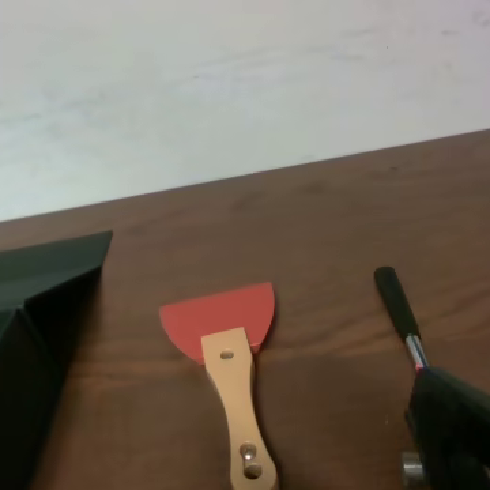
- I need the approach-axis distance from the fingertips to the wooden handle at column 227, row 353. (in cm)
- About 18.6 cm, forward only.
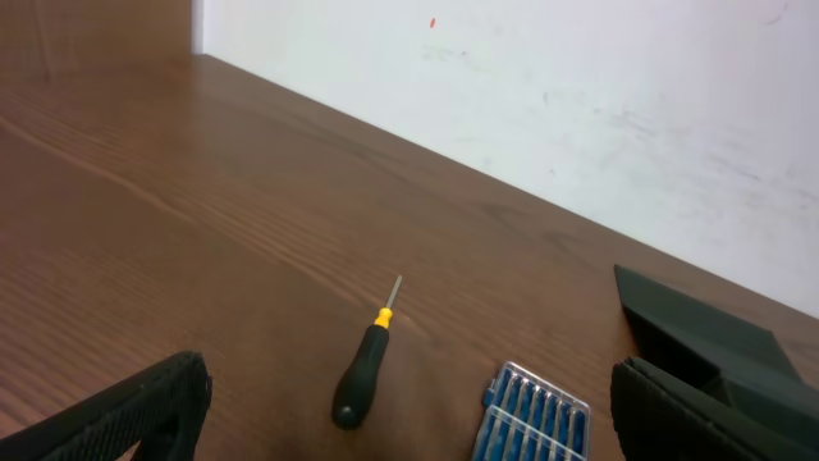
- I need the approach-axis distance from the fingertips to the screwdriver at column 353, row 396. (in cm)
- About 11.1 cm, forward only.
